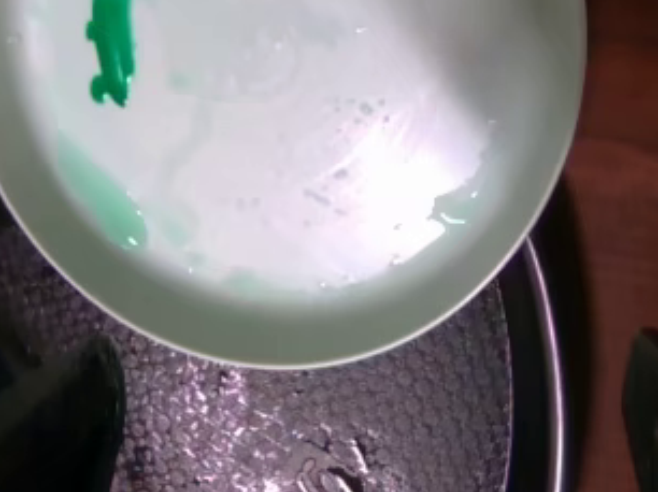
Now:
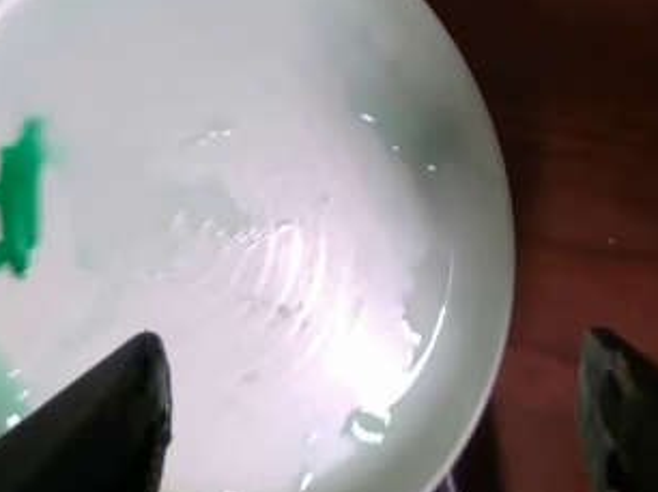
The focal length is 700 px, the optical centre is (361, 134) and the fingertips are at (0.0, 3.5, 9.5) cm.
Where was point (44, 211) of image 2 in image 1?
[136, 41]
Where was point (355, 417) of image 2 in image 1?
[441, 203]
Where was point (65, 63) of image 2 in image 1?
out of view
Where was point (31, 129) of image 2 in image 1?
out of view
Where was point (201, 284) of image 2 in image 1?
[287, 94]
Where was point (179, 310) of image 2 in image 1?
[269, 120]
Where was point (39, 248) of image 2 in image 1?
[136, 76]
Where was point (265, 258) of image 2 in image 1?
[345, 63]
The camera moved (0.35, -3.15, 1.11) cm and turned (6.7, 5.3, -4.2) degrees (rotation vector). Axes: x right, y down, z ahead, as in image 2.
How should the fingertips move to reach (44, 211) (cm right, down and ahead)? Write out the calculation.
Match in image 1: (136, 41)
Lens distortion: small
Without the rotation = (136, 41) rotated by (-6.7, -5.3, 4.2) degrees = (70, 103)
Parallax in y = 103 - 211 = -108 px
Pixels from centre = 103 - 134 = -31 px
Depth = (focal length * move down - pixels from centre * move ahead) / parallax = (700 * (-3.15) - (-31) * 1.11) / (-108) = (-2205 - (-34.41)) / (-108) = -2170.59 / (-108) = 20.1 cm
Right of the camera = (x - centre x) * depth / focal length = (44 - 361) * 20.1 / 700 = -9.1 cm
Down from the camera = (y - centre y) * depth / focal length = (211 - 134) * 20.1 / 700 = 2.2 cm
Offset = (right, down, depth) - fingertips = (-9.1, 2.2, 20.1) - (0.0, 3.5, 9.5) = (-9.1, -1.3, 10.6) cm
Between the fingers? no
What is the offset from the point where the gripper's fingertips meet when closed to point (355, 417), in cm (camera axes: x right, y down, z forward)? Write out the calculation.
Match in image 1: (441, 203)
Lens distortion: small
Without the rotation = (441, 203) rotated by (-6.7, -5.3, 4.2) degrees = (368, 290)
Parallax in y = 290 - 417 = -127 px
Pixels from centre = 290 - 134 = 156 px
Depth = (focal length * move down - pixels from centre * move ahead) / parallax = (700 * (-3.15) - 156 * 1.11) / (-127) = (-2205 - 173.16) / (-127) = -2378.16 / (-127) = 18.7 cm
Right of the camera = (x - centre x) * depth / focal length = (355 - 361) * 18.7 / 700 = -0.2 cm
Down from the camera = (y - centre y) * depth / focal length = (417 - 134) * 18.7 / 700 = 7.6 cm
Offset = (right, down, depth) - fingertips = (-0.2, 7.6, 18.7) - (0.0, 3.5, 9.5) = (-0.2, 4.1, 9.2) cm
Between the fingers? no
